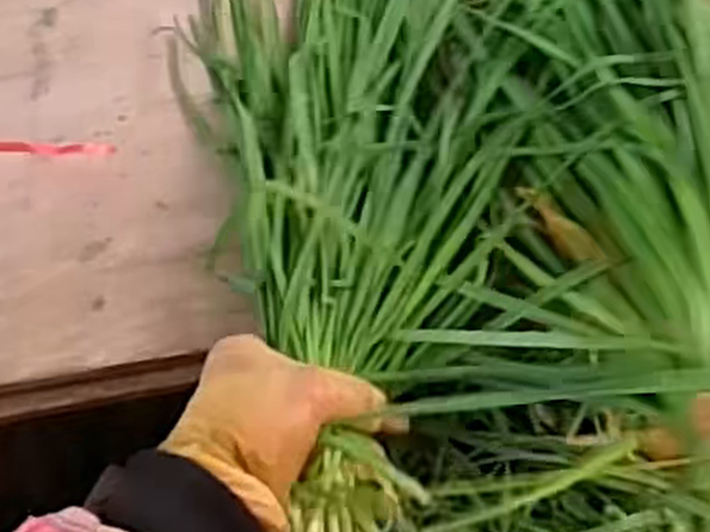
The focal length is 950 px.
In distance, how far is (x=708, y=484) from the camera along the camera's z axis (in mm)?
343

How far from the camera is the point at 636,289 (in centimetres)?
40.3

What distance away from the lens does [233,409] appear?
0.397 metres

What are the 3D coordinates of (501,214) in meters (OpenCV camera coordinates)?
(0.073, -0.026, 0.466)

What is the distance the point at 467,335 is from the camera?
450 millimetres

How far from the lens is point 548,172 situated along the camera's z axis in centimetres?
45.9

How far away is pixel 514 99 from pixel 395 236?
96mm

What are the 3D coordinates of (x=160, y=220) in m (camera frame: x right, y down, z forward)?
(-0.108, -0.028, 0.549)

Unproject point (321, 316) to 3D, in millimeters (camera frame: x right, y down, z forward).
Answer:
(-15, 23, 461)

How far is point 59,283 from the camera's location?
0.538 metres

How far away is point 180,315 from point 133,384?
0.138 ft

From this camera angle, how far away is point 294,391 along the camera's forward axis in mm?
411

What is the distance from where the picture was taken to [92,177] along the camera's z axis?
1.844 ft

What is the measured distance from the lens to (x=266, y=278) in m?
0.461
